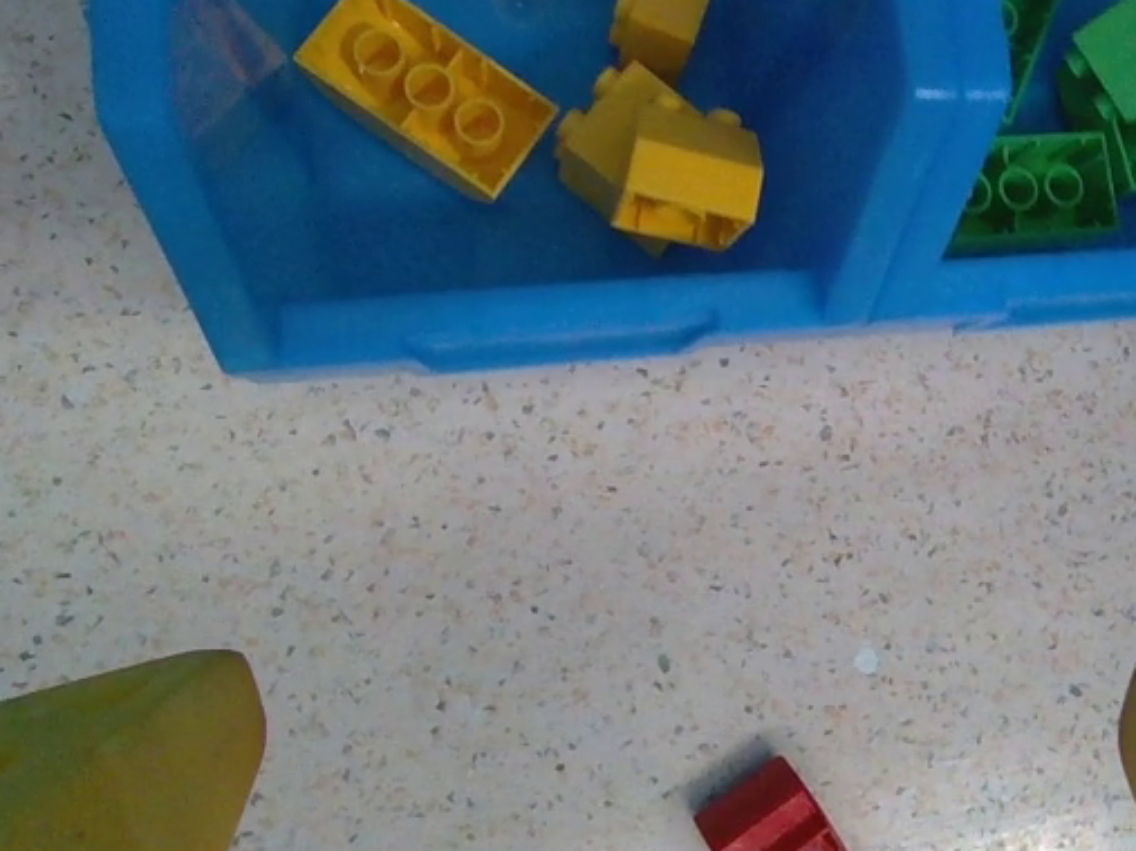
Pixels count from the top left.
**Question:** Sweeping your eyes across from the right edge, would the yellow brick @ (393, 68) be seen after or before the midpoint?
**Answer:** After

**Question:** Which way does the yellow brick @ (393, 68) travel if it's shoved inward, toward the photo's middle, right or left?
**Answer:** Right

